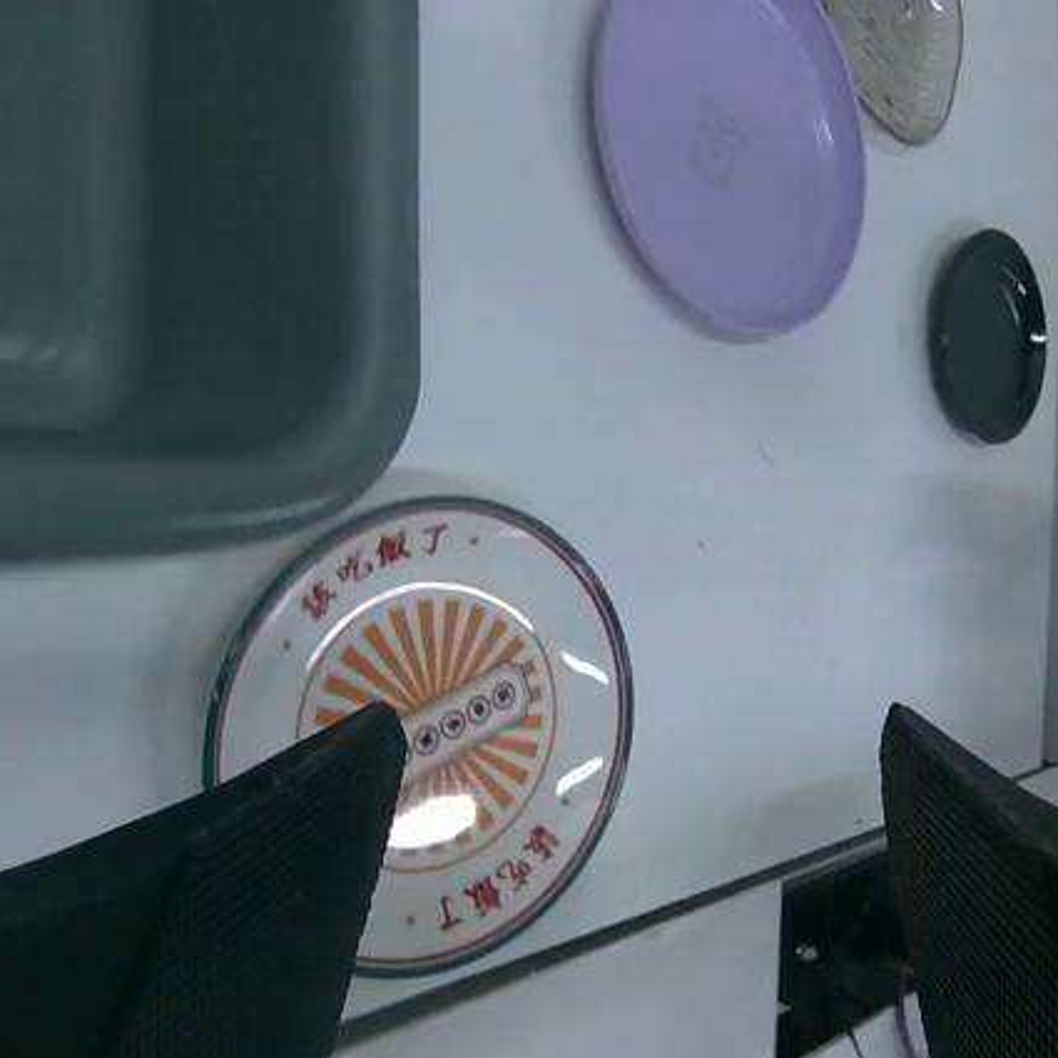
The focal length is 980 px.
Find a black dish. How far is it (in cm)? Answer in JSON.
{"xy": [989, 334], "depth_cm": 70.0}
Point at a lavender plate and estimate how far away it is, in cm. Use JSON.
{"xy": [723, 150], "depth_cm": 50.7}
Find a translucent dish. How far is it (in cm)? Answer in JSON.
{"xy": [902, 53], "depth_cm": 61.4}
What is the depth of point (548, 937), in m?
0.47
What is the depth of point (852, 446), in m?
0.61
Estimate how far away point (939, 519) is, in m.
0.69
